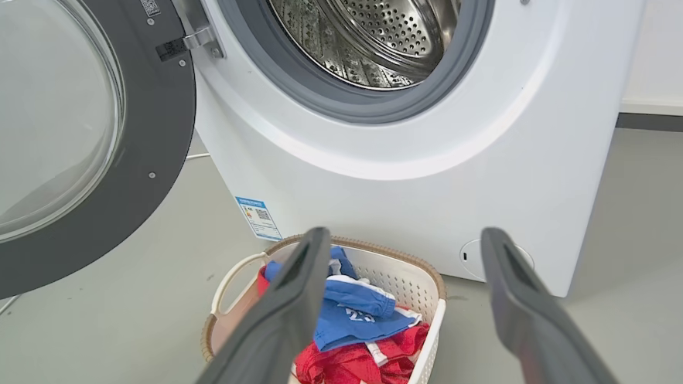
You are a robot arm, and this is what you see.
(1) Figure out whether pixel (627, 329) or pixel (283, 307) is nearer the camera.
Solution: pixel (283, 307)
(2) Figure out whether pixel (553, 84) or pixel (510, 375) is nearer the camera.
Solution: pixel (553, 84)
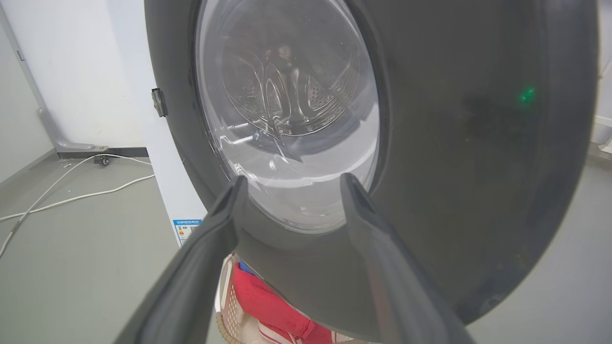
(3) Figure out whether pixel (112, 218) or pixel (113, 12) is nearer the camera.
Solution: pixel (113, 12)
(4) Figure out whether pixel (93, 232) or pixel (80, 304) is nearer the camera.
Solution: pixel (80, 304)
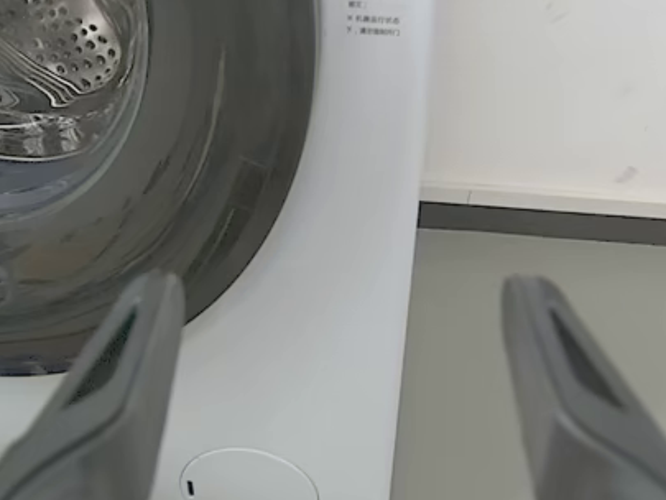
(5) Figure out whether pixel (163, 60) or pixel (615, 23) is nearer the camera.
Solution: pixel (163, 60)
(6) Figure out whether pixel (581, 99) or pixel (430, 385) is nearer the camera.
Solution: pixel (430, 385)
